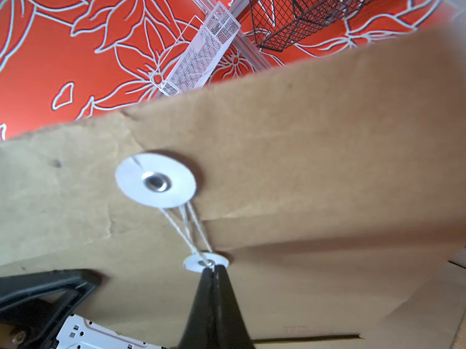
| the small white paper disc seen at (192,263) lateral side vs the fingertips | left |
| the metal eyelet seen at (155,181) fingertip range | 53 mm |
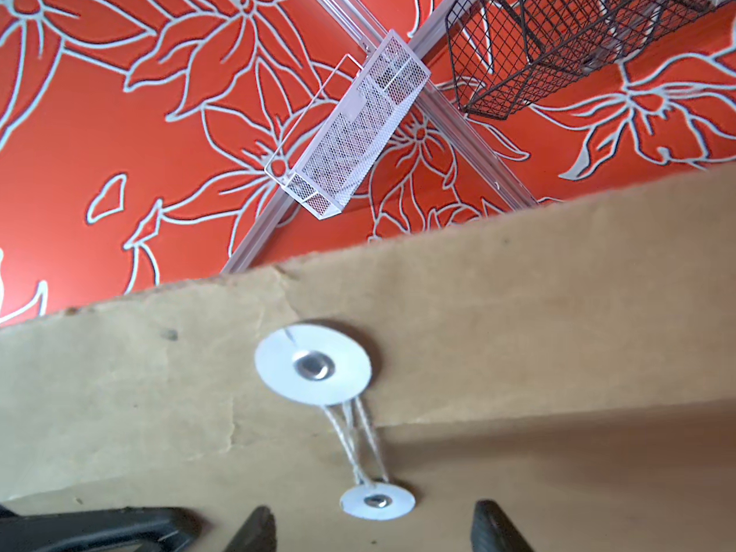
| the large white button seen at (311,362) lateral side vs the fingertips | left |
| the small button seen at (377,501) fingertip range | 36 mm |
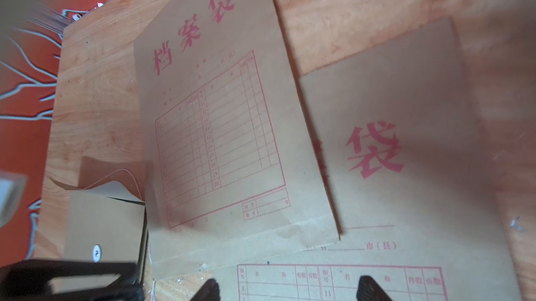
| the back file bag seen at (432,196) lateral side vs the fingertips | right |
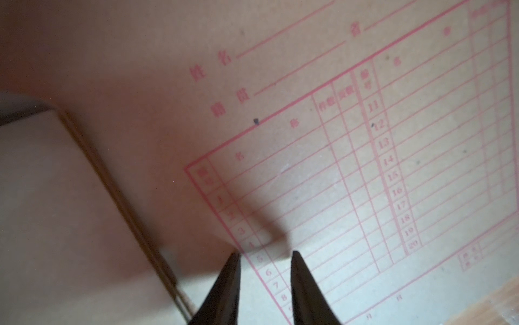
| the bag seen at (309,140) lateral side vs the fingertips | right |
